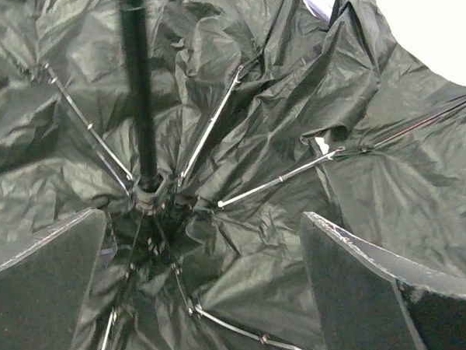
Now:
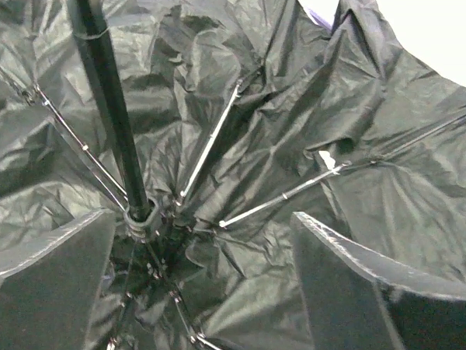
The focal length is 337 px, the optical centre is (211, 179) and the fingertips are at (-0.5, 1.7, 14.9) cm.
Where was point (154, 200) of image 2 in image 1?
[162, 175]
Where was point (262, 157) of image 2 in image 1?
[260, 142]
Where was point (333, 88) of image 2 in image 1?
[330, 78]
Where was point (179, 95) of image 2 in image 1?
[179, 79]
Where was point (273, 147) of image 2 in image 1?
[270, 133]
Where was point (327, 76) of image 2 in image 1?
[324, 66]
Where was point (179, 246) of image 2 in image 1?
[178, 224]
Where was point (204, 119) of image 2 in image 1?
[204, 103]
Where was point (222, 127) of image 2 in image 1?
[222, 111]
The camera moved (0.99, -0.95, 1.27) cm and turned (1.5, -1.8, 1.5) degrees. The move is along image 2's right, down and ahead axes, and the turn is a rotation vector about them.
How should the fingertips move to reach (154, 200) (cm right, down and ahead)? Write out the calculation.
In image 1: (162, 175)
Lens distortion: small
Corrected for the turn = (162, 175) rotated by (-1.5, 1.8, -1.5) degrees = (173, 185)
Disparity in x = 173 - 154 = 19 px
Pixels from centre = 173 - 211 = -38 px
Depth = (focal length × move right - pixels from centre × move ahead) / disparity = (337 × 0.99 - (-38) × 1.27) / 19 = (333.63 - (-48.26)) / 19 = 381.89 / 19 = 20.1 cm
Right of the camera = (x - centre x) × depth / focal length = (154 - 211) × 20.1 / 337 = -3.4 cm
Down from the camera = (y - centre y) × depth / focal length = (200 - 179) × 20.1 / 337 = 1.3 cm
Offset = (right, down, depth) - fingertips = (-3.4, 1.3, 20.1) - (-0.5, 1.7, 14.9) = (-2.9, -0.4, 5.2) cm
Would closing now pinch that exact spot? no
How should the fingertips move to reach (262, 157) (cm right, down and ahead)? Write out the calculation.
In image 1: (260, 142)
Lens distortion: small
Corrected for the turn = (260, 142) rotated by (-1.5, 1.8, -1.5) degrees = (270, 149)
Disparity in x = 270 - 262 = 8 px, too small to triangulate
Depth by eye ≈ 36.1 cm
Right of the camera = (x - centre x) × depth / focal length = (262 - 211) × 36.1 / 337 = 5.5 cm
Down from the camera = (y - centre y) × depth / focal length = (157 - 179) × 36.1 / 337 = -2.4 cm
Offset = (right, down, depth) - fingertips = (5.5, -2.4, 36.1) - (-0.5, 1.7, 14.9) = (6.0, -4.1, 21.2) cm
Would closing now pinch that exact spot? no
